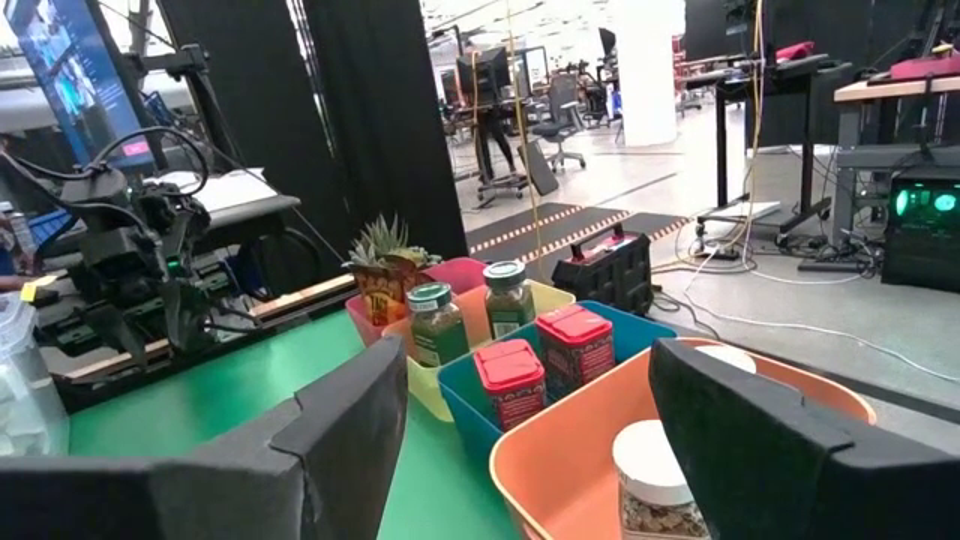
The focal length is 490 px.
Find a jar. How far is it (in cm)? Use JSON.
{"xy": [438, 329], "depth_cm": 47.0}
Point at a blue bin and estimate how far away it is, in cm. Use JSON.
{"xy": [638, 332], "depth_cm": 45.6}
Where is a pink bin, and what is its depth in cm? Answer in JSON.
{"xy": [458, 272], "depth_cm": 69.8}
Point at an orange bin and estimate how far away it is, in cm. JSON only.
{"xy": [551, 458], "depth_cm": 33.0}
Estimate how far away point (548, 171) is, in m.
4.678
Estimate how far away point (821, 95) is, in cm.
252.3
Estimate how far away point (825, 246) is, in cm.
273.7
